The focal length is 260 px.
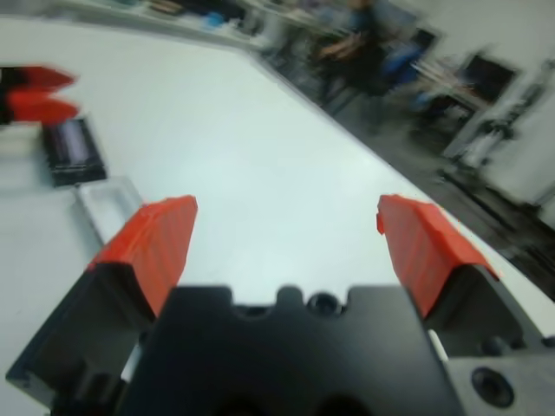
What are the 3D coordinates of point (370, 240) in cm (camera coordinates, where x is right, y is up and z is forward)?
(13.0, -2.4, 39.5)

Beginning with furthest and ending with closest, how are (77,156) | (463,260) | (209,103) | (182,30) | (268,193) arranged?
(182,30)
(209,103)
(268,193)
(77,156)
(463,260)

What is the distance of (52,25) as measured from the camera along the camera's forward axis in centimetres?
51.6

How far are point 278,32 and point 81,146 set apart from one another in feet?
9.507

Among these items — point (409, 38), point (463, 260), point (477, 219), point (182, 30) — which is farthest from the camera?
point (409, 38)

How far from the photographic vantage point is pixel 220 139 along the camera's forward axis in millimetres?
443

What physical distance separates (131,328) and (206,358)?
4.8 centimetres

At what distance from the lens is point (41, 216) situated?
0.772ft

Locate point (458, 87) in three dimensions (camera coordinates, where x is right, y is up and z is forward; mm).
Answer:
(1799, 1427, 2678)

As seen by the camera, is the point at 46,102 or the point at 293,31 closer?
the point at 46,102

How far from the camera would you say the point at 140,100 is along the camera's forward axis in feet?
1.422

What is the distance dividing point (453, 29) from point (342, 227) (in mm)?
3562

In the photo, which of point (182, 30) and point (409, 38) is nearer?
point (182, 30)

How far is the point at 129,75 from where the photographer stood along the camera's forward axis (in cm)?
47.9

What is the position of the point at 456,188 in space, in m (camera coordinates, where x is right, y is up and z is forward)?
(1.645, 0.348, 2.489)

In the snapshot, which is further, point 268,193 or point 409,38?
point 409,38

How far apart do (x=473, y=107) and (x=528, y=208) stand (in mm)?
1168

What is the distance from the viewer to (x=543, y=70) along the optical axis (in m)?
2.296

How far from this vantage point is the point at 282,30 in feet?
8.300

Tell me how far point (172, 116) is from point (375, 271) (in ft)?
1.335

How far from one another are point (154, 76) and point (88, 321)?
0.591 m

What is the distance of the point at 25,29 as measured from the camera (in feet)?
1.529

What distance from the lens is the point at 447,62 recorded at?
2.832 m
